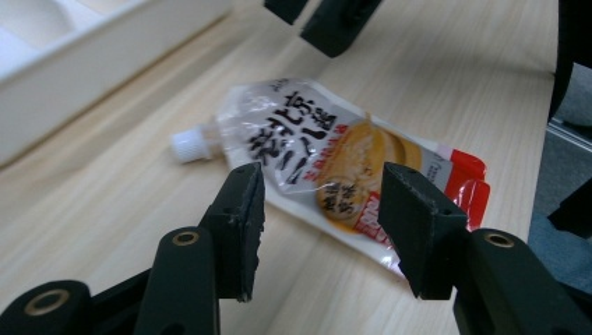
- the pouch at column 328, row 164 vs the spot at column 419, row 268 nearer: The spot at column 419, row 268
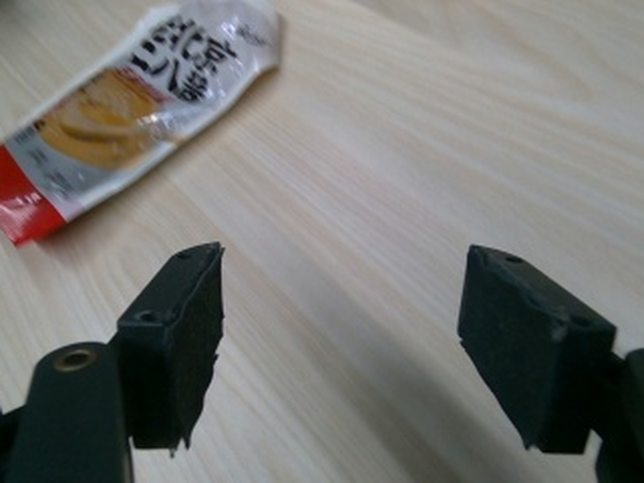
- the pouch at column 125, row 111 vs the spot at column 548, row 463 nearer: The spot at column 548, row 463
